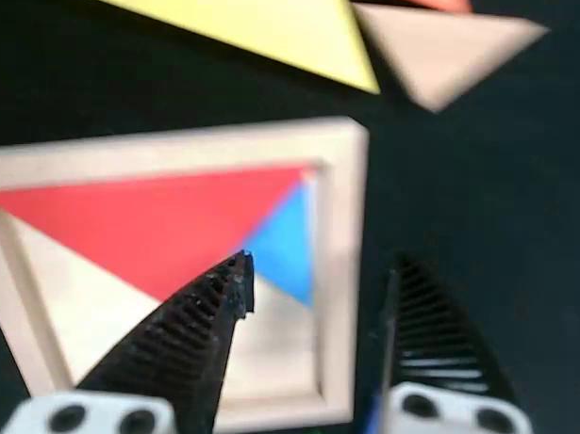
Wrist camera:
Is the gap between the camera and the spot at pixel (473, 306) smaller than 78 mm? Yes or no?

no

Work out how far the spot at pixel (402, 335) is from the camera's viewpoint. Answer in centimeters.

~9.5 cm

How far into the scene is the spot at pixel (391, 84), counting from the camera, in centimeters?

~13.7 cm

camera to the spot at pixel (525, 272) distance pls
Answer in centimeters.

~18.0 cm

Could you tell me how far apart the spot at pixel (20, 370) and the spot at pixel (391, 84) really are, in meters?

~0.175 m

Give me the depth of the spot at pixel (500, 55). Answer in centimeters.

~13.6 cm

